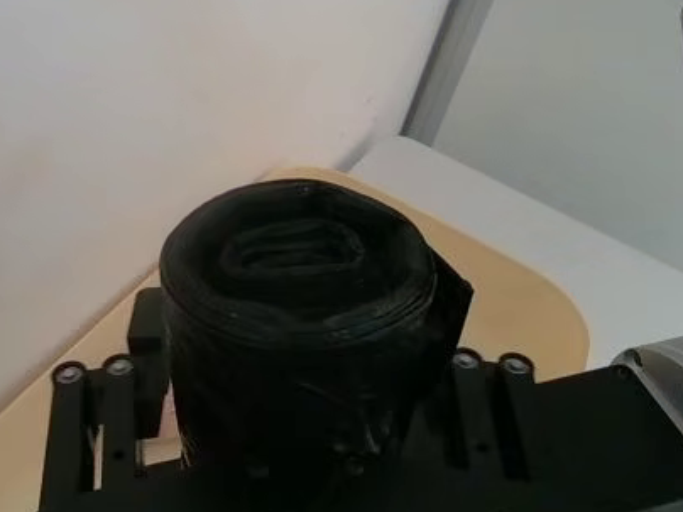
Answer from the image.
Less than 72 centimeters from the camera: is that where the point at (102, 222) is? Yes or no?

Yes

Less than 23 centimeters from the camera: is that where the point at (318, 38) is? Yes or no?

No

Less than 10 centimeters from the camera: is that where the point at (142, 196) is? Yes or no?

No

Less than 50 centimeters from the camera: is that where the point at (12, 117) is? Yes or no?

Yes

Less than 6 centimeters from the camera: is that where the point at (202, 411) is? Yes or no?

No

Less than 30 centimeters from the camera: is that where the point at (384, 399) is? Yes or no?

Yes

